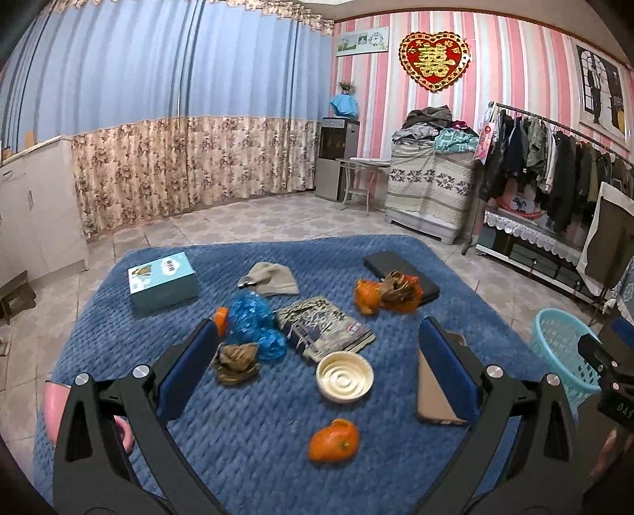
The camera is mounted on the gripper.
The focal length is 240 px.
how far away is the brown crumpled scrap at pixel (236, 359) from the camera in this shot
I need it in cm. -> 22.9 cm
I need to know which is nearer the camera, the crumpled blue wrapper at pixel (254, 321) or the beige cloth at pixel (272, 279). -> The crumpled blue wrapper
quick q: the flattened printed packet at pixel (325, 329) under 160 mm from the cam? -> No
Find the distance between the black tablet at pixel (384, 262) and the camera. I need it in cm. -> 47.2 cm
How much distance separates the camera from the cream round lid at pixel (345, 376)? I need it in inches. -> 9.7 in
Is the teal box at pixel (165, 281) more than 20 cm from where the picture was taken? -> Yes
